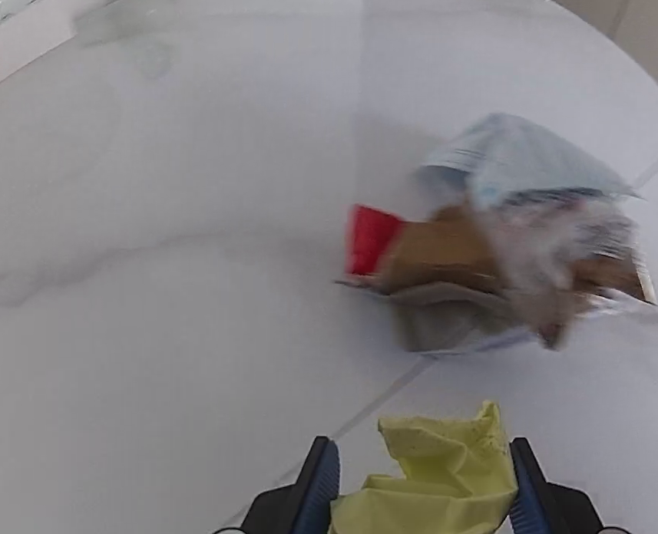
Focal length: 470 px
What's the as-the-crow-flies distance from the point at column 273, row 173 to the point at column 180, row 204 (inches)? 2.9in
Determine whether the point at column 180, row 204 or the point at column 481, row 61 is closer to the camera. The point at column 180, row 204
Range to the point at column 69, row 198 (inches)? 14.3in
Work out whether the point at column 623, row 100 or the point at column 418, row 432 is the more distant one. The point at column 623, row 100
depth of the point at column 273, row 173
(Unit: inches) 14.1in
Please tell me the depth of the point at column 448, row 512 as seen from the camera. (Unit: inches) 3.7in
